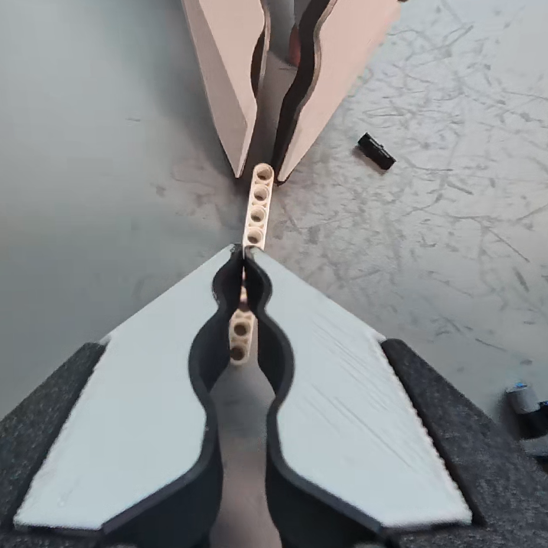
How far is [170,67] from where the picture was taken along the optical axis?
7.26 inches

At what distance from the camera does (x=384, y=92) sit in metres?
0.199

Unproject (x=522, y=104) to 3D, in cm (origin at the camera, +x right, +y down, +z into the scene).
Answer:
(10.3, -7.0, 20.9)

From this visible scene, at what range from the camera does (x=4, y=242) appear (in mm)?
155

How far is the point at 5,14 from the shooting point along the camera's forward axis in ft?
0.584

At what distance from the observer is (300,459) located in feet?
0.234

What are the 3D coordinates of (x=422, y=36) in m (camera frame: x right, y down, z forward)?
(0.062, -0.099, 0.210)

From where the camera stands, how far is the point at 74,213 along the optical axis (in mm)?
162

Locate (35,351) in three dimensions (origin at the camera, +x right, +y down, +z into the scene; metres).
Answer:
(-0.077, 0.025, 0.147)

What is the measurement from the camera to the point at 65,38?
0.590 feet

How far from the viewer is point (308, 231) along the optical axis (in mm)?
176

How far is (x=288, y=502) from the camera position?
0.232 feet
